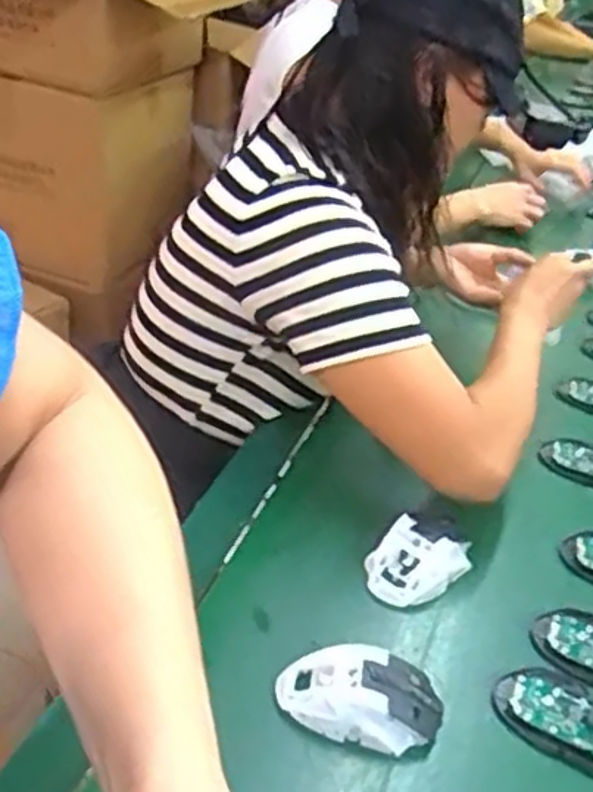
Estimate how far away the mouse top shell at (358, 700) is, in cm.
66.6
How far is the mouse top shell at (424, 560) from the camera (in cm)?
79.6
